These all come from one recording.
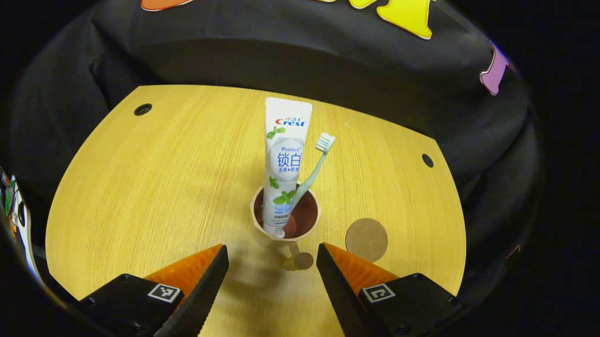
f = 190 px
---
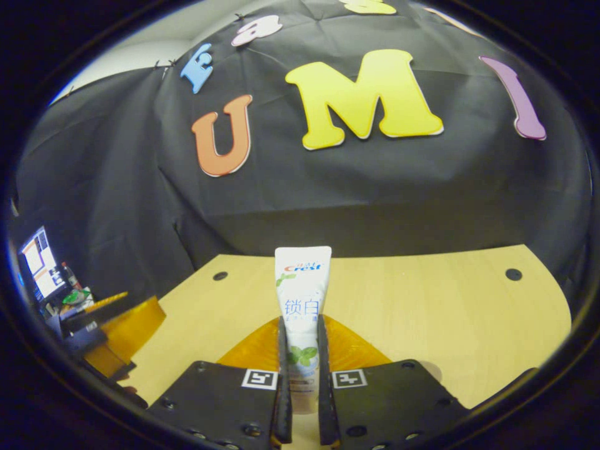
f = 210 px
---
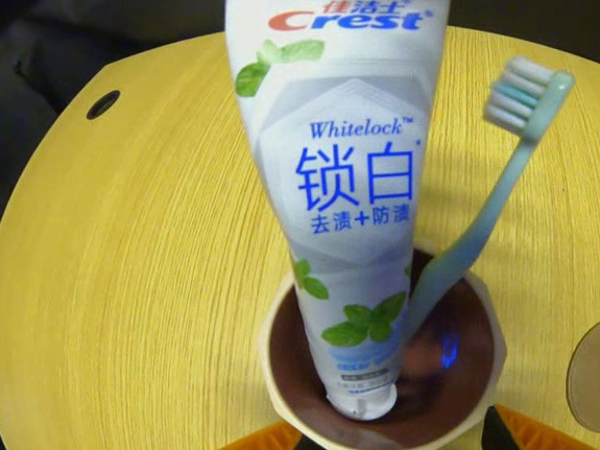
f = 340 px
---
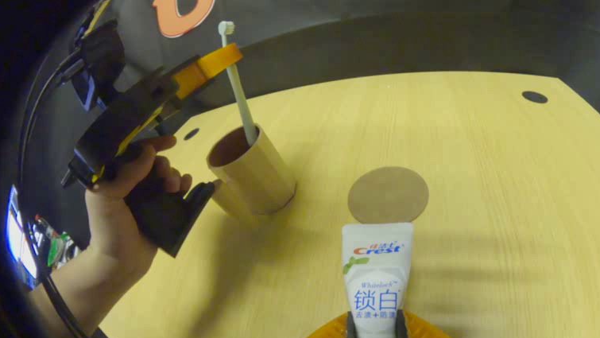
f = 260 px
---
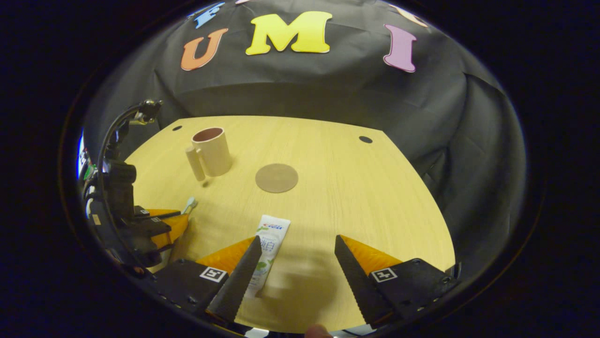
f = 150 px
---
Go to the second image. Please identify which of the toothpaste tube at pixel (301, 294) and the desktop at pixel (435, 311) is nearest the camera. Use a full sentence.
The toothpaste tube at pixel (301, 294) and the desktop at pixel (435, 311) differ in depth, and the closer of them is the toothpaste tube.
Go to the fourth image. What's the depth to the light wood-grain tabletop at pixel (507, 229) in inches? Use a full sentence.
The camera sees the light wood-grain tabletop at pixel (507, 229) at a depth of 7.4 inches.
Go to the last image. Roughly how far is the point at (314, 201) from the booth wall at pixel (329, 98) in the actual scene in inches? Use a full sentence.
The direct distance between the point at (314, 201) and the booth wall at pixel (329, 98) works out to 19.1 inches.
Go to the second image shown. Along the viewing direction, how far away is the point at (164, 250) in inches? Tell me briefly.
The depth at the point at (164, 250) is 31.0 inches.
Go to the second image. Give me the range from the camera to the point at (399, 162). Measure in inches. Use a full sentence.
The estimated depth of the point at (399, 162) from the camera is 16.2 inches.
